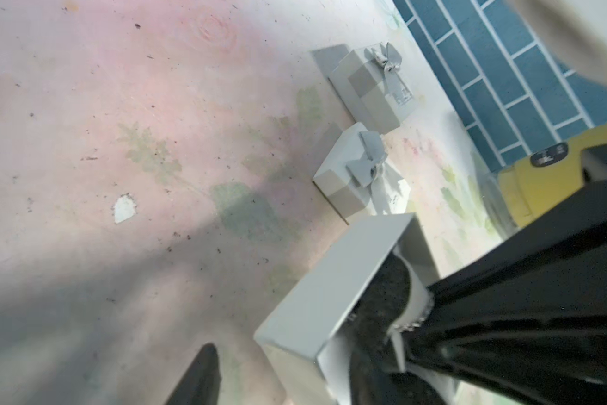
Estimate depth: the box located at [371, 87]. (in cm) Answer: 27.1 cm
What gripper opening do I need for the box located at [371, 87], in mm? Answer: 57 mm
